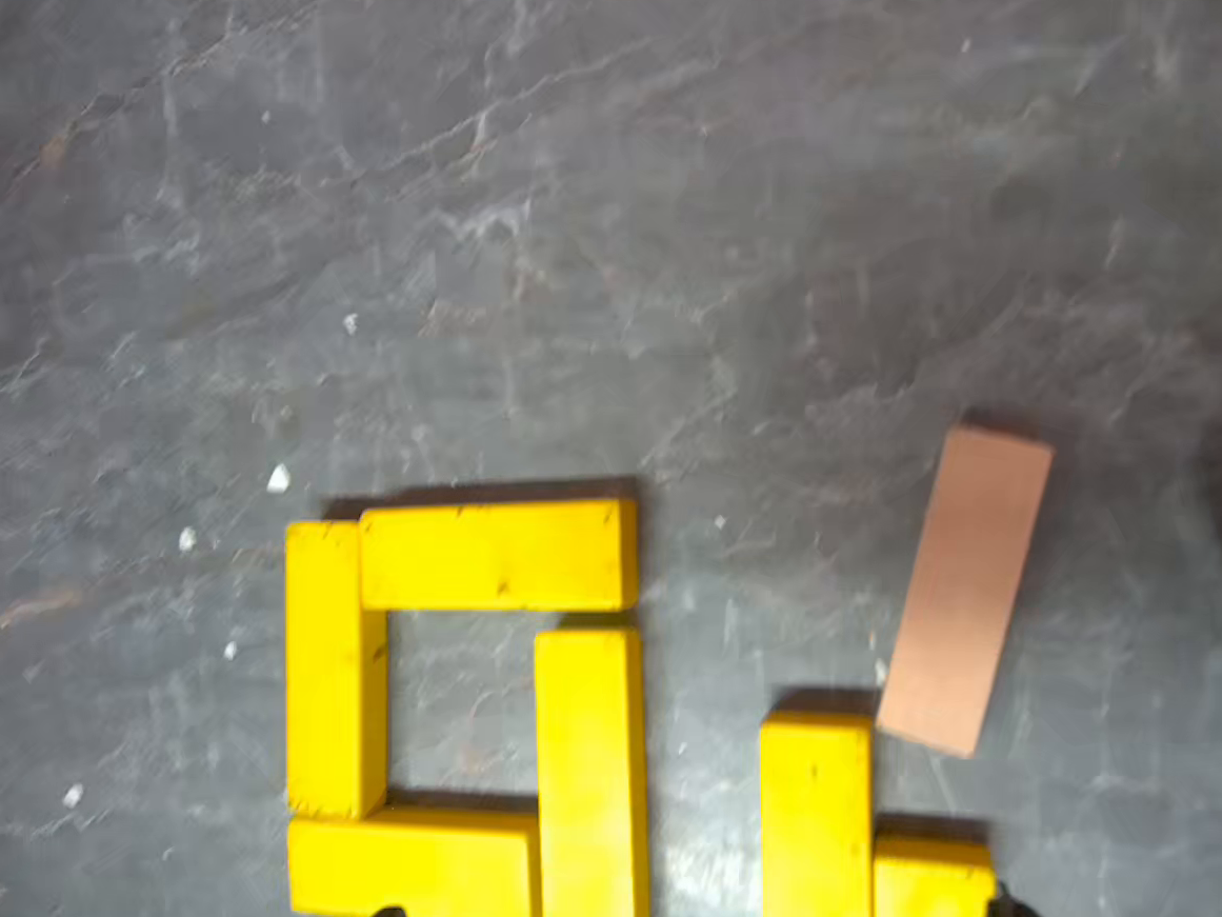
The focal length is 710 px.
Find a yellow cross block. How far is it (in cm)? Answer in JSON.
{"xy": [588, 663], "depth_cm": 21.0}
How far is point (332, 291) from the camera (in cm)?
25.3
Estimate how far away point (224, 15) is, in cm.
26.4
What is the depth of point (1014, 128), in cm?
18.9
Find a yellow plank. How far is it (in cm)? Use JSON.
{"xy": [336, 637], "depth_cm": 23.7}
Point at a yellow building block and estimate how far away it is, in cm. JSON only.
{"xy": [813, 746], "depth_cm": 19.2}
